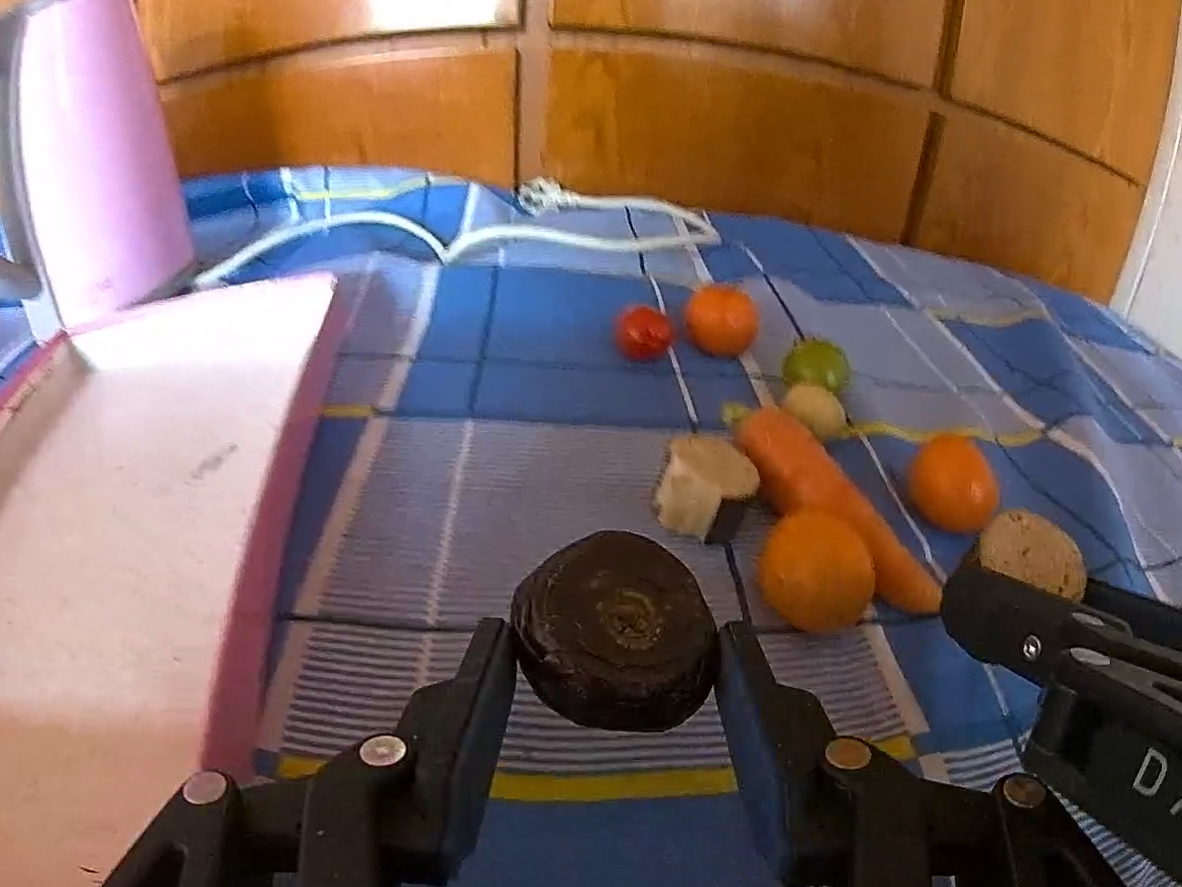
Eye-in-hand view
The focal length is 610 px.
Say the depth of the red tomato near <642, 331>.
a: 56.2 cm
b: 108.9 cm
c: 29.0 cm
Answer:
c
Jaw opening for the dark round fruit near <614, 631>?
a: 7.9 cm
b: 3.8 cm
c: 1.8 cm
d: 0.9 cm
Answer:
b
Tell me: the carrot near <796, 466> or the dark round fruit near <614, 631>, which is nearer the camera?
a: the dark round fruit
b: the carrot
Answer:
a
